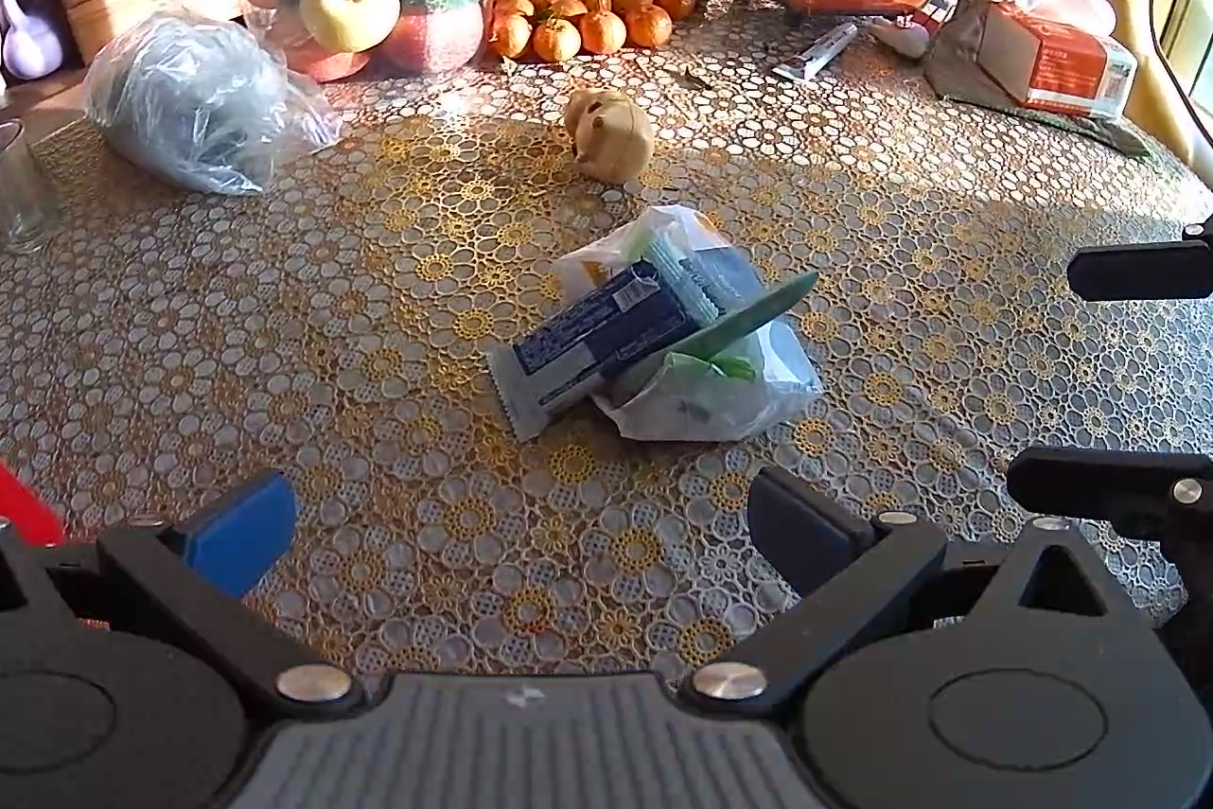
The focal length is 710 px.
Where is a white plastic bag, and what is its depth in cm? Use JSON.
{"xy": [706, 380], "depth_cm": 27.4}
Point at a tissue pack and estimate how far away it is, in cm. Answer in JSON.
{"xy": [1051, 63], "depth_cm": 44.2}
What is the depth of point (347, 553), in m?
0.268
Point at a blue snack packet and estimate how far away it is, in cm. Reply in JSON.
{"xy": [597, 342], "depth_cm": 30.1}
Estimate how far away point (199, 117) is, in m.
0.383
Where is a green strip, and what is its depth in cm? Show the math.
Location: (748, 319)
Edges: (612, 396), (814, 284)
Size in pixels = sqrt((814 - 612)^2 + (396 - 284)^2) = 231 px
True size ≈ 9.6 cm
Distance = focal length * true size / size in pixels = 710 * 9.6 / 231 = 29.5 cm
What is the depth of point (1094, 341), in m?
0.321
